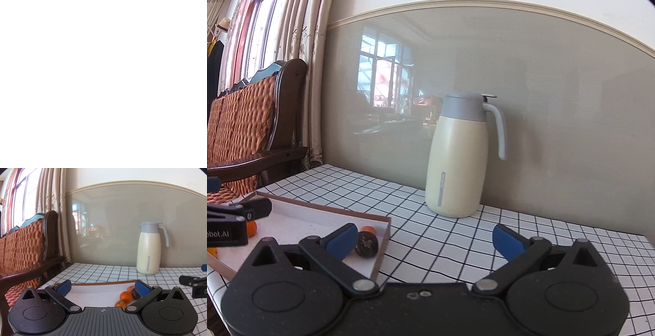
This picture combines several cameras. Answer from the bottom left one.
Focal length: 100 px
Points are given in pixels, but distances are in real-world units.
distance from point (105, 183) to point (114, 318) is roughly 70 cm
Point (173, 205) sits 43 cm from the camera.
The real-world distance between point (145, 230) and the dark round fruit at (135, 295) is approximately 31 cm.
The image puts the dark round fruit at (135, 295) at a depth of 29 cm.
